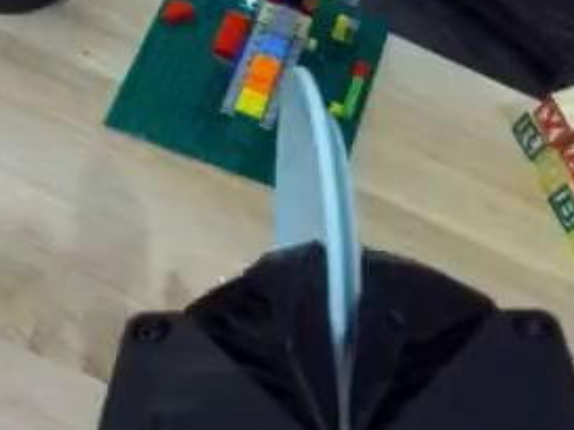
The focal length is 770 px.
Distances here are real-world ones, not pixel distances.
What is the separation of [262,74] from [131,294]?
155 mm

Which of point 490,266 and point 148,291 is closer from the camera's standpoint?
point 148,291

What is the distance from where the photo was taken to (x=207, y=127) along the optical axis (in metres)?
0.523

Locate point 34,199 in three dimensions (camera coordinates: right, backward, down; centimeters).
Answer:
(-15.5, -48.8, -1.0)

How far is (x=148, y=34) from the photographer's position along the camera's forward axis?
541 millimetres

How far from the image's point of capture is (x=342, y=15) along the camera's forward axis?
0.552 m

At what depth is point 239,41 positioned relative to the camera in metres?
0.528

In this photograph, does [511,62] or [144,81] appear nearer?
[144,81]

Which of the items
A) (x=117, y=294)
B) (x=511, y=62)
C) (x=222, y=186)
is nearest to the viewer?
(x=117, y=294)

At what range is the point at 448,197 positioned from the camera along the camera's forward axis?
539mm

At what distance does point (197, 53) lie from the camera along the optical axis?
540 millimetres

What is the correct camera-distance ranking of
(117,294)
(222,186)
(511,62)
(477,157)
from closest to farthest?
(117,294), (222,186), (477,157), (511,62)

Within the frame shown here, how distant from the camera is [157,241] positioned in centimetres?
49.2

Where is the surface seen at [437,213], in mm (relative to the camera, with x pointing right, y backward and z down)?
(105, -533, -1)

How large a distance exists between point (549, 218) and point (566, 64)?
4.210 ft

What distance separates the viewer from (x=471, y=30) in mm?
1669

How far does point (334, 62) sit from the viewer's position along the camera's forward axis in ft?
1.825

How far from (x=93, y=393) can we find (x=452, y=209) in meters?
0.264

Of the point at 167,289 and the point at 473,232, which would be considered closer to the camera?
the point at 167,289

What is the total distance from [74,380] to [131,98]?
18.7cm

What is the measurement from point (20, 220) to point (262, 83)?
0.170 m

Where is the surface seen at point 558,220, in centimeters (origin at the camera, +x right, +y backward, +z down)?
(19.7, -54.8, 0.4)

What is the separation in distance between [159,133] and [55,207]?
81 mm
